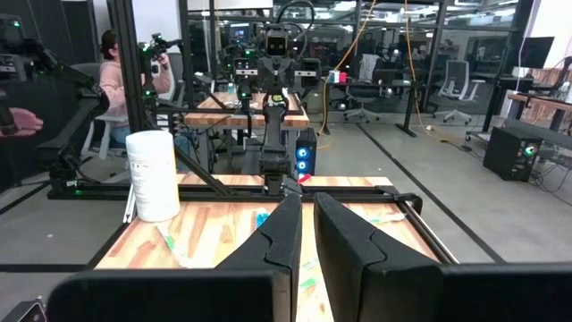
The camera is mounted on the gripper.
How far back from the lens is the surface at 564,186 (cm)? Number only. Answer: 266.9
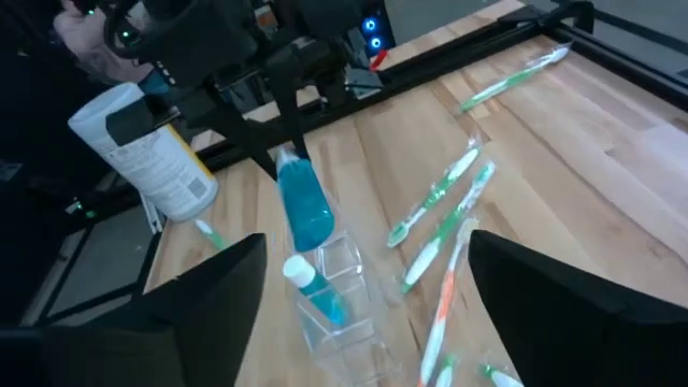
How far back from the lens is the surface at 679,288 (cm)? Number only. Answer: 27.4
